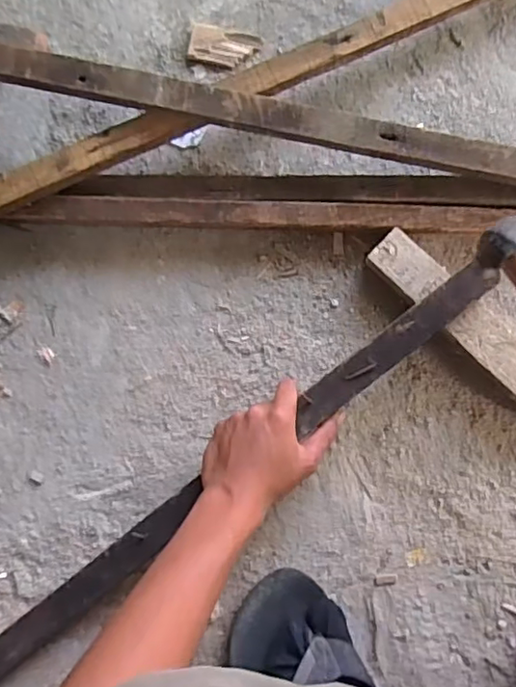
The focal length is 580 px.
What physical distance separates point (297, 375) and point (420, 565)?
22.5 cm

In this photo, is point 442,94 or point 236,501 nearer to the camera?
point 236,501

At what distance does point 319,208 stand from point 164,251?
0.571 feet

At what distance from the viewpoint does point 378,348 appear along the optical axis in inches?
20.92

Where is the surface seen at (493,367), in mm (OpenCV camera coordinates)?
(224, 22, 535)

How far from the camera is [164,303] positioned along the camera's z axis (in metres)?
0.621

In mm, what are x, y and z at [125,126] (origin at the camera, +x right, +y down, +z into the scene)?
(-127, -215, 576)

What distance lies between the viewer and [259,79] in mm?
574

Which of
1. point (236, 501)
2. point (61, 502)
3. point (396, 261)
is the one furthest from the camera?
point (61, 502)

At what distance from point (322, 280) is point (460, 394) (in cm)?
18.2

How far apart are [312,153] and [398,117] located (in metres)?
0.100

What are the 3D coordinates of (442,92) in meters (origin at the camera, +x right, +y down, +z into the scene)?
(0.199, -0.270, 0.598)

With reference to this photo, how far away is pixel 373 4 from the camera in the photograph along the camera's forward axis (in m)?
0.618

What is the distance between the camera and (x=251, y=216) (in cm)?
57.6

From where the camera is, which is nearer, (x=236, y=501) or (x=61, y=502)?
(x=236, y=501)

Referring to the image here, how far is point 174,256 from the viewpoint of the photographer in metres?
0.625

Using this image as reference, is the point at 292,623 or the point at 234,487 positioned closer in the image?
the point at 234,487

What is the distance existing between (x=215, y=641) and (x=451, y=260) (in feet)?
1.482

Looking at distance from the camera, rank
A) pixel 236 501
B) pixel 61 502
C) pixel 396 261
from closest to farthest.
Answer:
1. pixel 236 501
2. pixel 396 261
3. pixel 61 502

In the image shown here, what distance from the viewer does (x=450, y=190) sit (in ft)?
1.862

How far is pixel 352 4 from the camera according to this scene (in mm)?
622

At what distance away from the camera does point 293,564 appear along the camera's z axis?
23.22 inches

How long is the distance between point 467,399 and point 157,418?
1.040ft
